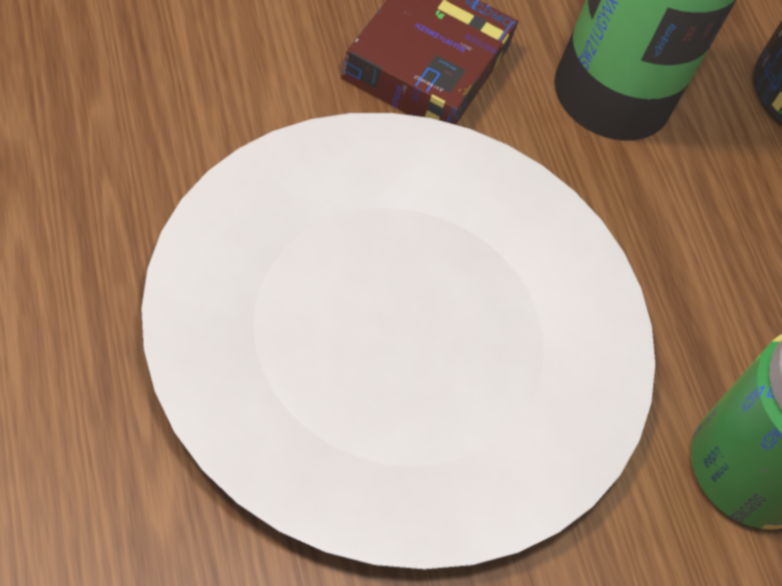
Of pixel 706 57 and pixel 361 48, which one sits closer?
pixel 361 48

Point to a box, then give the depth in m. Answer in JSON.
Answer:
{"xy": [429, 55], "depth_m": 0.746}

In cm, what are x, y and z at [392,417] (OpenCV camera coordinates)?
(0.1, 6.3, 64.6)

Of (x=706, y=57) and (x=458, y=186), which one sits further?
(x=706, y=57)

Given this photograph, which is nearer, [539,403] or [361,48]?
[539,403]

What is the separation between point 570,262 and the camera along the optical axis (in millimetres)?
705

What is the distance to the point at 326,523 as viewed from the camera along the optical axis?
0.599 m

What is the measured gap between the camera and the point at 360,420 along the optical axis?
0.642 meters

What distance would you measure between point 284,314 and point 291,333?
11 mm

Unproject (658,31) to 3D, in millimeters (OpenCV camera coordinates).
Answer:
(145, -142, 692)

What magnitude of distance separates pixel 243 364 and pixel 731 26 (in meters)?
0.415

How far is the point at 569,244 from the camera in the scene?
71.0cm

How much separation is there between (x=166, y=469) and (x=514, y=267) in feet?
0.728

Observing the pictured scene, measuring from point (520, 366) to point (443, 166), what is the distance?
0.417ft

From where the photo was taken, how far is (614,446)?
646 millimetres

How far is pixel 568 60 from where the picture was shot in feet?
2.495

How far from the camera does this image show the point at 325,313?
26.40 inches

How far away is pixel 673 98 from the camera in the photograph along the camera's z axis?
75.0 cm
